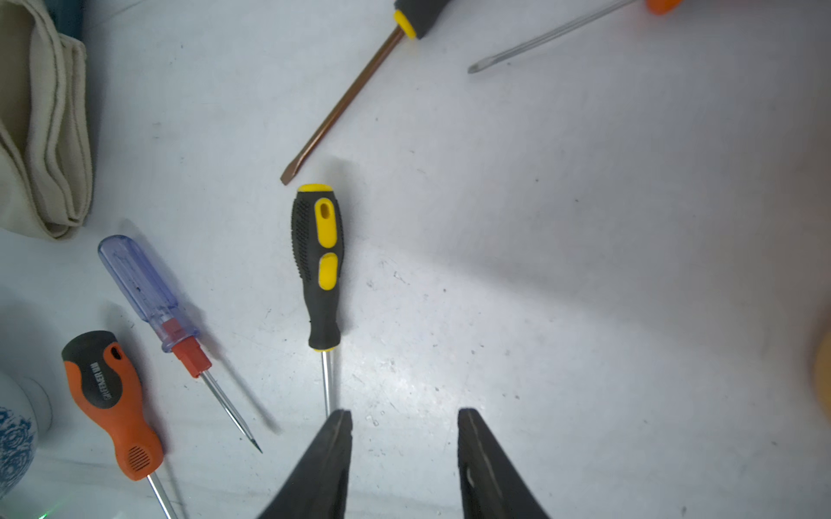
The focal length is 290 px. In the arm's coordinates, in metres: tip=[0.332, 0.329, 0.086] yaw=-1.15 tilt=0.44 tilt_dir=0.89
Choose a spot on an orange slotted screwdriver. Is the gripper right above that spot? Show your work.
Orange slotted screwdriver: at (105, 386)
Where the gripper would land: (432, 348)
Error right in the image: about -0.217 m
Error up in the image: about -0.037 m
Image right, in the arm's axes = (cos(yaw), sin(yaw)) = (cos(-1.15), sin(-1.15)) = (0.408, -0.913)
Image up, in the arm's axes = (-sin(yaw), cos(yaw)) = (0.913, 0.408)
Move = error right * image right + error up * image up = -0.217 * (0.408, -0.913) + (-0.037) * (0.913, 0.408) = (-0.122, 0.183) m
Target = tip + move = (0.332, 0.329) + (-0.122, 0.183) = (0.210, 0.512) m
Length of the move = sqrt((-0.122)^2 + 0.183^2) = 0.220 m
Lined up (within 0.02 m)? 0.220 >= 0.02, so no
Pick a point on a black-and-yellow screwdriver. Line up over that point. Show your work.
Black-and-yellow screwdriver: at (316, 211)
Where the gripper would land: (432, 348)
Error right in the image: about -0.055 m
Error up in the image: about 0.070 m
Image right, in the arm's axes = (cos(yaw), sin(yaw)) = (cos(-1.15), sin(-1.15)) = (0.408, -0.913)
Image up, in the arm's axes = (-sin(yaw), cos(yaw)) = (0.913, 0.408)
Move = error right * image right + error up * image up = -0.055 * (0.408, -0.913) + 0.070 * (0.913, 0.408) = (0.041, 0.079) m
Target = tip + move = (0.332, 0.329) + (0.041, 0.079) = (0.373, 0.408) m
Length of the move = sqrt(0.041^2 + 0.079^2) = 0.089 m
Lined up before the move (within 0.02 m)? 0.089 >= 0.02, so no
